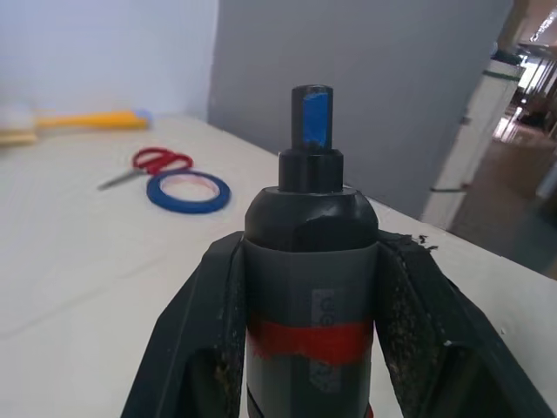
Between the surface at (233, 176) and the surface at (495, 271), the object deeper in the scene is the surface at (233, 176).
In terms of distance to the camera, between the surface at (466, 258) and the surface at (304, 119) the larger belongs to the surface at (466, 258).
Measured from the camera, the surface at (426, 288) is 6.7 centimeters away.
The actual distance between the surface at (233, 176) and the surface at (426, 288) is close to 46.8 centimeters.
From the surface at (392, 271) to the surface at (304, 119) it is 4.0 centimeters.
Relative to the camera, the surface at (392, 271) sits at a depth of 7.6 centimeters.
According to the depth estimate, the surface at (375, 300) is 8.5 centimeters from the camera.
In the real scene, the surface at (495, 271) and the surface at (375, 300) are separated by 41.4 centimeters, point to point.
